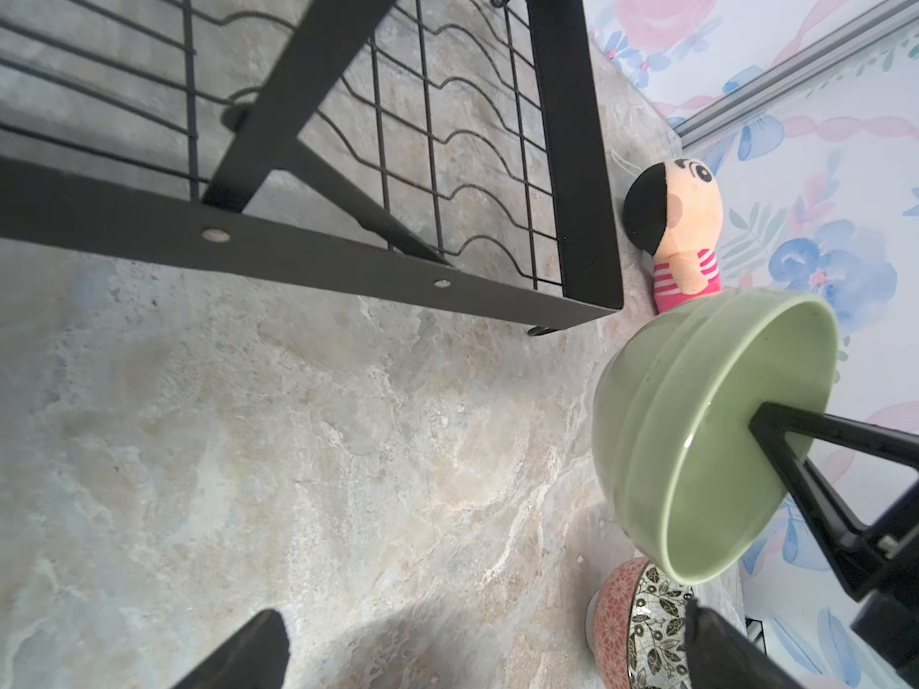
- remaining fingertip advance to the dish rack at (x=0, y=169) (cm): 5.7
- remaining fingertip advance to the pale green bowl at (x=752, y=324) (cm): 7.2
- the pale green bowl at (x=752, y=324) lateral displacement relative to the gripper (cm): 8.8 right
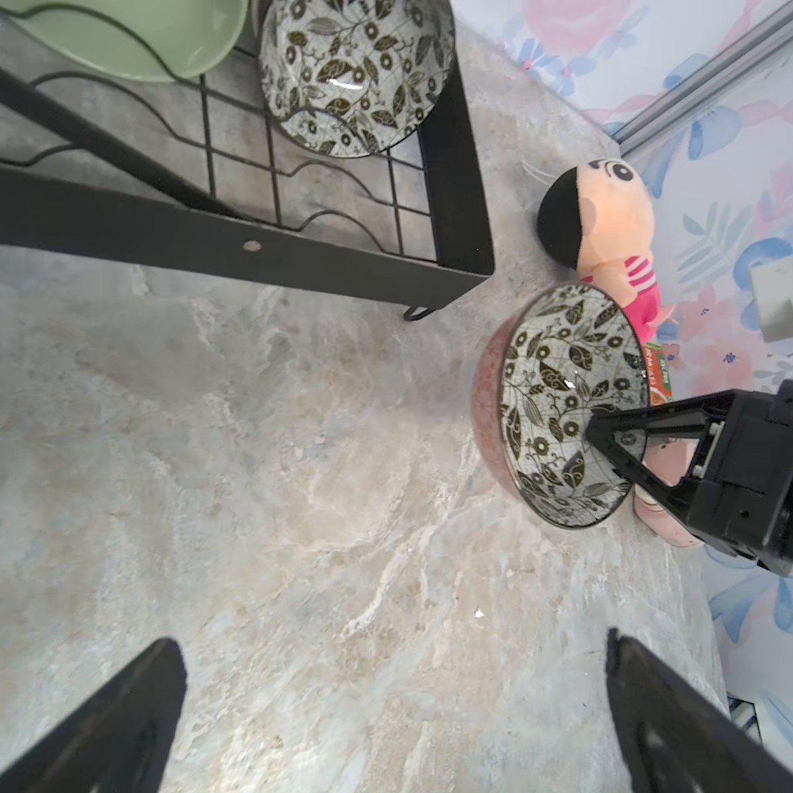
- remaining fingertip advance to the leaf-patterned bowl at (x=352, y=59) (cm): 30.1
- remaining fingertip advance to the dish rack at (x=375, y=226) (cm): 28.9
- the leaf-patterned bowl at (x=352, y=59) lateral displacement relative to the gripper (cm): 3.1 left
